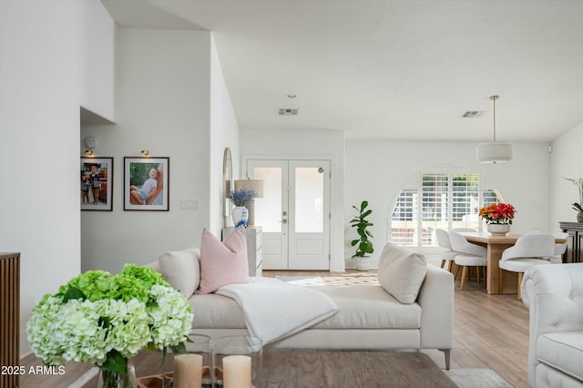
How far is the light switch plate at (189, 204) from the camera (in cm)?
539.1
